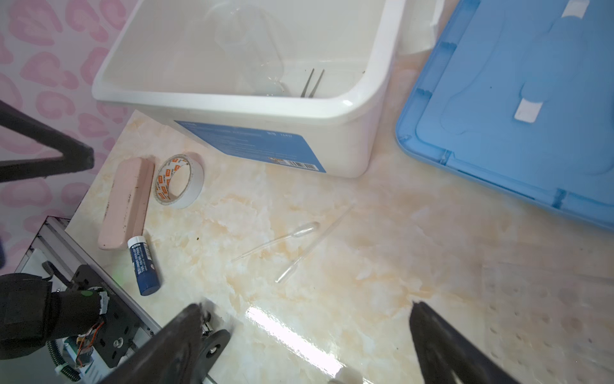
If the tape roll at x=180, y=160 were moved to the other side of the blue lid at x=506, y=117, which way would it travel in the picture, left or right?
right
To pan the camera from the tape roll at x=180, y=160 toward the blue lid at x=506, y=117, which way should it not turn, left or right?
left
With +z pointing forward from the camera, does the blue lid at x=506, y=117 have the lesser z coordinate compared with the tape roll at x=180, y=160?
yes
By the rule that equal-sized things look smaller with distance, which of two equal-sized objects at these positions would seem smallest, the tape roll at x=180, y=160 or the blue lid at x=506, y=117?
the tape roll
